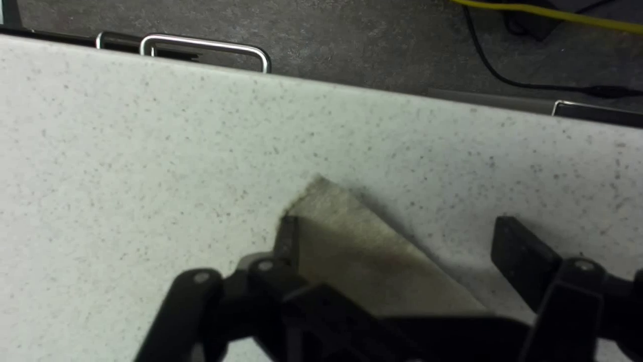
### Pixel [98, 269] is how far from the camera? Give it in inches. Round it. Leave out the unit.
8

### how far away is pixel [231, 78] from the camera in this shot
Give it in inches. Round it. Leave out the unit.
7

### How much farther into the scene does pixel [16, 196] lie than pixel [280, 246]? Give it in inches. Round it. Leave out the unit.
3

